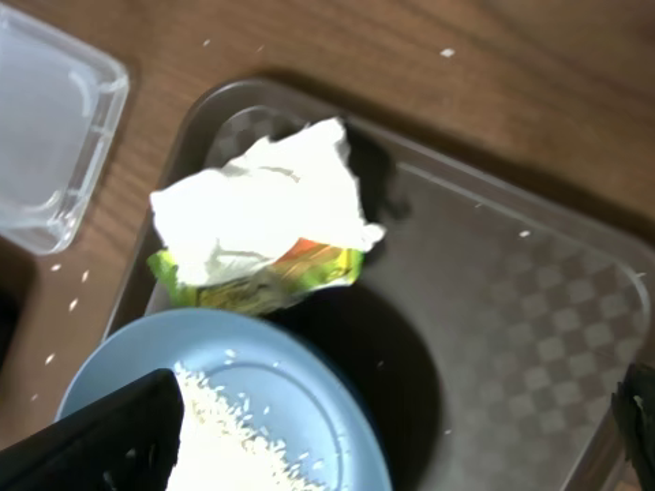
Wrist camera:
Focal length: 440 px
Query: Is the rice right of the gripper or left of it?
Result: Left, as far as I can tell.
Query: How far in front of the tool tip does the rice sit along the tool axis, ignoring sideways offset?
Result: 11.9 centimetres from the fingertips.
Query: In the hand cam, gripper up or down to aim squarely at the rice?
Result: It's down.
